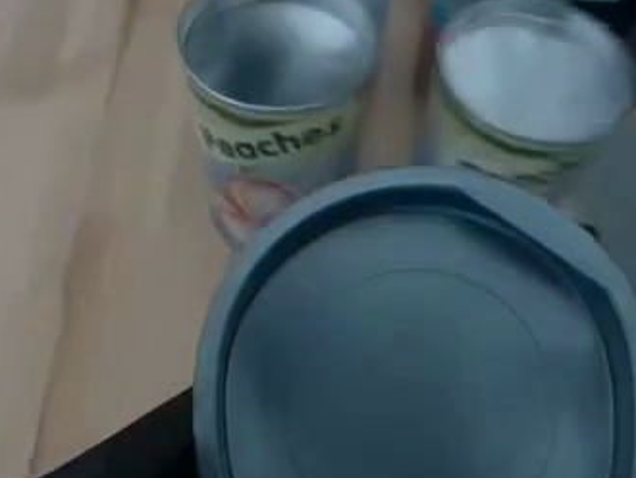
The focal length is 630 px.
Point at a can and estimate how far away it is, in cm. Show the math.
Pixel: (278, 49)
Edges: (196, 117), (366, 84)
Size in pixels = √((366 - 196)² + (117 - 84)²) = 173 px
Actual size ≈ 5.9 cm
Distance = focal length × actual size / size in pixels = 630 × 5.9 / 173 = 21.5 cm
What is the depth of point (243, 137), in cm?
21.2
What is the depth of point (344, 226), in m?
0.097
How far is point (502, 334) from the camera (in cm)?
9.7
